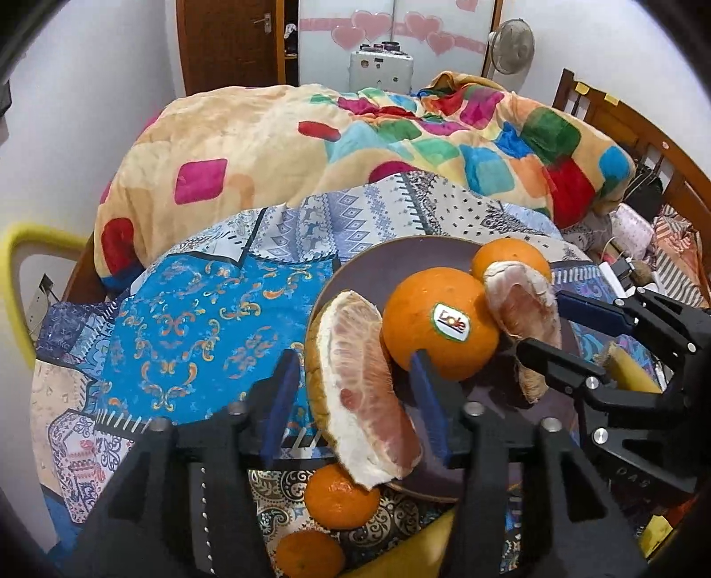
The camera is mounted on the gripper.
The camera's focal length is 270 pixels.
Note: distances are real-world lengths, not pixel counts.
Calculate the distance from point (387, 286) to point (243, 296).
10.6 cm
Please report the distance between the lens and point (243, 296).
19.0 cm
Looking at this photo, is point (401, 335) or point (538, 123) farther from where the picture was taken?
Point (538, 123)
